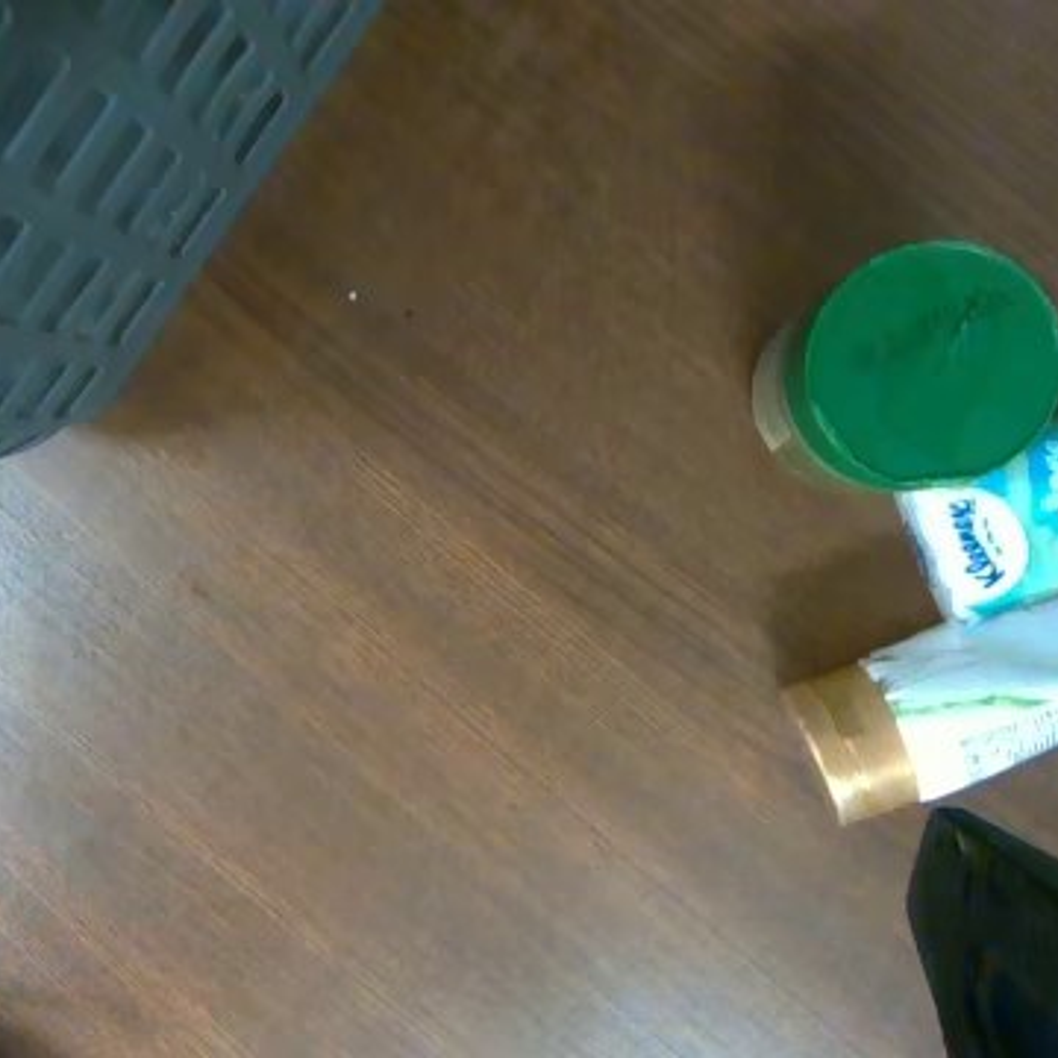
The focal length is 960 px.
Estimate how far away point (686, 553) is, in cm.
34.6
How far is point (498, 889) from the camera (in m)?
0.360
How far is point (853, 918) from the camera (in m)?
0.341
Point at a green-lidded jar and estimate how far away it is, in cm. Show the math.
Location: (906, 383)
Opposite edges: (839, 288), (990, 468)
Size in the image = sqrt((990 - 839)**2 + (468 - 288)**2) = 235 px
Physical size ~ 6.2 cm
Distance from the camera = focal length * physical size / size in the image = 960 * 6.2 / 235 = 25.3 cm
